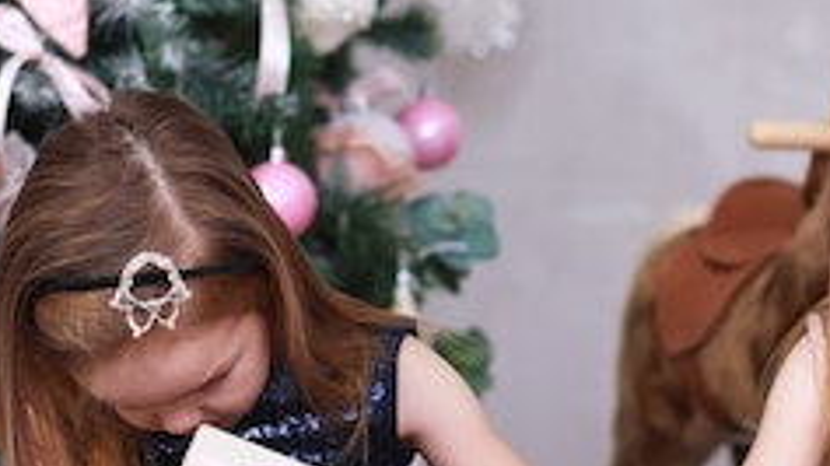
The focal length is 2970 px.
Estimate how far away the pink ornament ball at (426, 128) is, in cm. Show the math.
Edge pixels: (420, 96), (448, 165)
True span ≈ 9.0 cm
Span in pixels = √((448 - 420)² + (165 - 96)²) = 74 px
Depth = focal length · true span / span in pixels = 2970 · 9.0 / 74 = 361.2 cm
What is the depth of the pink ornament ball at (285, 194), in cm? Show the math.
Edge pixels: (259, 163), (309, 229)
True span ≈ 9.0 cm
Span in pixels = √((309 - 259)² + (229 - 163)²) = 83 px
Depth = focal length · true span / span in pixels = 2970 · 9.0 / 83 = 322.0 cm
